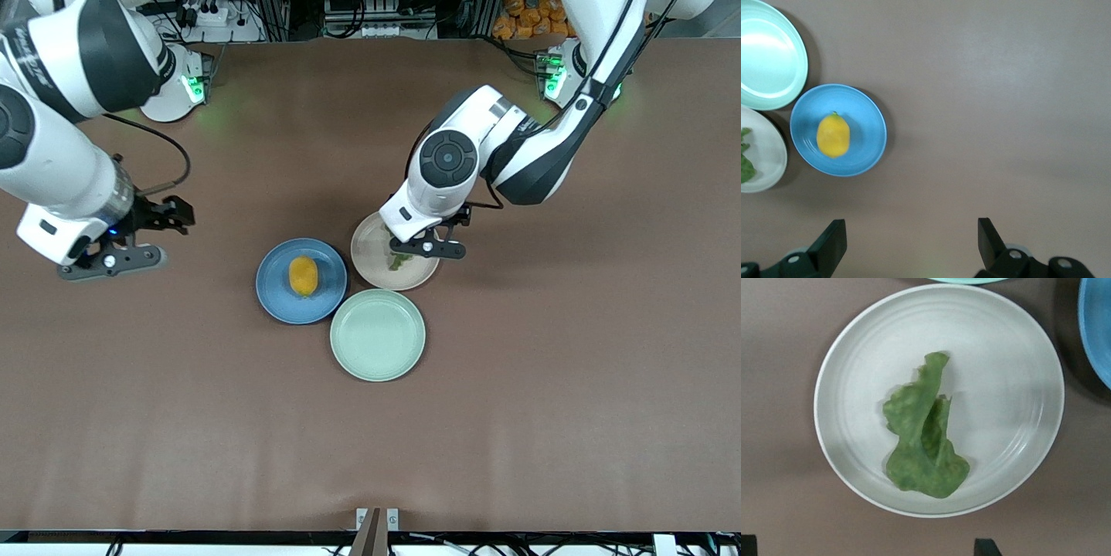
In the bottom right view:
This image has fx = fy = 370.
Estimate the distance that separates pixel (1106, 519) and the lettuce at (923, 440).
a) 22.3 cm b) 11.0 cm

a) 22.3 cm

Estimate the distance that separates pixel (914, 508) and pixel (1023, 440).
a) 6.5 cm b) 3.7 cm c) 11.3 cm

c) 11.3 cm

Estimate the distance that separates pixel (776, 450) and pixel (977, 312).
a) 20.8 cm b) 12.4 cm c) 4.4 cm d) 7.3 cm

a) 20.8 cm

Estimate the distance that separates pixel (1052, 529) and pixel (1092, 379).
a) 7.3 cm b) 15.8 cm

b) 15.8 cm

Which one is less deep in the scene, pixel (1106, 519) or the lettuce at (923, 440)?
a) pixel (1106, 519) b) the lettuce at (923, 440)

b) the lettuce at (923, 440)

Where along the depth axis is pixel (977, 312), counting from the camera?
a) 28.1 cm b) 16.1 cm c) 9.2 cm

a) 28.1 cm

